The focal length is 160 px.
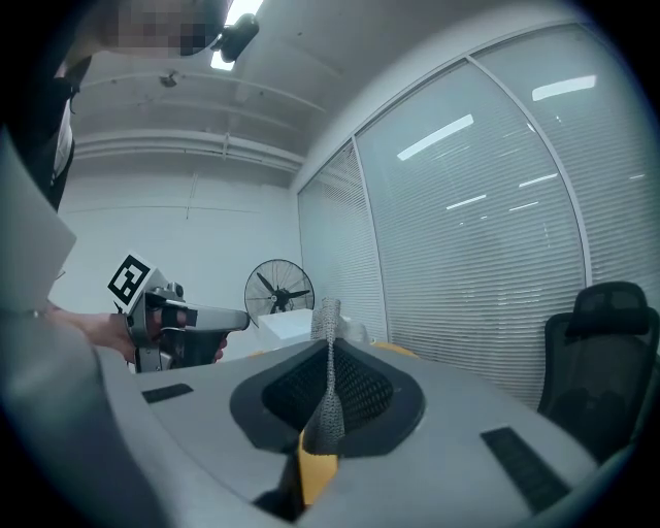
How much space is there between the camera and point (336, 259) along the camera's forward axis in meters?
1.386

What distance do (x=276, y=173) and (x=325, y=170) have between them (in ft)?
3.425

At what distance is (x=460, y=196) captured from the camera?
600 mm

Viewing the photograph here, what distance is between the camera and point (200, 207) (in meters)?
1.461

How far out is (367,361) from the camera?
72 millimetres

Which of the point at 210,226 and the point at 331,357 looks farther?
the point at 210,226

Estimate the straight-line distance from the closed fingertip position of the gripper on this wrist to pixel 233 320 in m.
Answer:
0.125

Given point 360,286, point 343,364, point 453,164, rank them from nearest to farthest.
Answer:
point 343,364, point 453,164, point 360,286

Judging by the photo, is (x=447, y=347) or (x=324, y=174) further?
(x=324, y=174)

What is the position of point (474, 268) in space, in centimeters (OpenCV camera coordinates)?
(66.7, 2.5, 57.2)

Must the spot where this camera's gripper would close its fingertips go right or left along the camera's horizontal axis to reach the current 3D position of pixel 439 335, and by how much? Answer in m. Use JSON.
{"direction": "right", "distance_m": 0.595}

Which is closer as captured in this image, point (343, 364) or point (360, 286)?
point (343, 364)

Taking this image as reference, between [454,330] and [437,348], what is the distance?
145mm

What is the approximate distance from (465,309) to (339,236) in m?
1.045

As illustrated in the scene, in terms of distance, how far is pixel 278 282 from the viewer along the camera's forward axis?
1515mm

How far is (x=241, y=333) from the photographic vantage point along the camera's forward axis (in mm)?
1512

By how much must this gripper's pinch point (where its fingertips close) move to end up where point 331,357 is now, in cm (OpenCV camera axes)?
(0.7, 1.2, -0.8)

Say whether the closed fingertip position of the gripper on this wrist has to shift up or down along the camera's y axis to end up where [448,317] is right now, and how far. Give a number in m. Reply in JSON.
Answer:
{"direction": "down", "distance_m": 0.226}

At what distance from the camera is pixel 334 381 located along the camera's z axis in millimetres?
94

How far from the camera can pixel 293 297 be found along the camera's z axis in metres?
1.493

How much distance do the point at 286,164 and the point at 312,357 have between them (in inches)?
89.55

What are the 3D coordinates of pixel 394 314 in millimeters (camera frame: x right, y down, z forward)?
(410, 330, 943)

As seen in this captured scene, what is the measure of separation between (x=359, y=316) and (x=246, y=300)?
1.132 m

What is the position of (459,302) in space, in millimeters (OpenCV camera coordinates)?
(632, 195, 629)

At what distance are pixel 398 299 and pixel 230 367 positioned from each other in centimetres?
99.8

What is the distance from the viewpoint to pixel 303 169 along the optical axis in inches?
72.57

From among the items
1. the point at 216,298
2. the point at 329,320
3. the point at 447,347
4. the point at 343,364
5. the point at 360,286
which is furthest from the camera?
the point at 216,298
